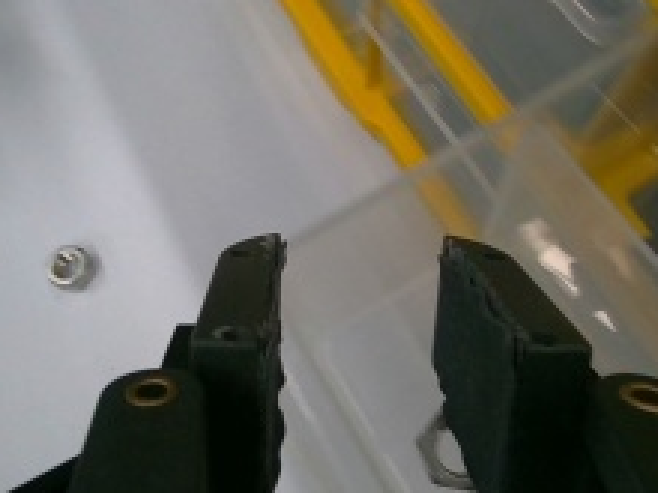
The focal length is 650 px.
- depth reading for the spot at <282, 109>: 38 centimeters.
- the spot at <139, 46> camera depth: 40 centimeters.
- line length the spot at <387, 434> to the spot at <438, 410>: 3 centimeters.
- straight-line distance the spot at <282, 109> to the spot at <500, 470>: 32 centimeters.
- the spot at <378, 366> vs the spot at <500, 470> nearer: The spot at <500, 470>.
